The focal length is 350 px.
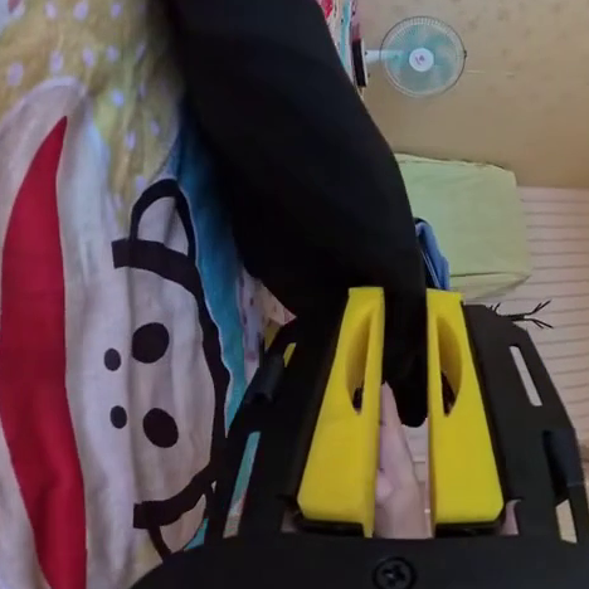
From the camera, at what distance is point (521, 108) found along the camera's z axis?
1621 millimetres

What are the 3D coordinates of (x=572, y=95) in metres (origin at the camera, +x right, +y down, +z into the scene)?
(1.469, -1.189, 1.387)

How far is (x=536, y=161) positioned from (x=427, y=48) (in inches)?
61.06

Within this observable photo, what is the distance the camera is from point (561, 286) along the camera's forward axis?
2.229 meters

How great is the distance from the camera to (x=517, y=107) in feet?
5.339

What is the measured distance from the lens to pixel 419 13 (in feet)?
3.951

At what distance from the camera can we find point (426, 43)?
3.814ft

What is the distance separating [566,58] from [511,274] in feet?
4.731

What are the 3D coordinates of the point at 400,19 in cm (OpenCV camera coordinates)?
(37.2, -122.6, 125.3)

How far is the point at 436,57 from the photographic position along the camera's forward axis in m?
1.180

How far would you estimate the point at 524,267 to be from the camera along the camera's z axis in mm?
2077

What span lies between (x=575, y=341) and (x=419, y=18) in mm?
2515

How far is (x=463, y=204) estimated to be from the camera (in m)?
2.203

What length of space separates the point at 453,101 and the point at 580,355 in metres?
2.154

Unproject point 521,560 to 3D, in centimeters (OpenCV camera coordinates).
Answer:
(3.2, 4.3, 3.8)

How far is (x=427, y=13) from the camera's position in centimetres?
119.2
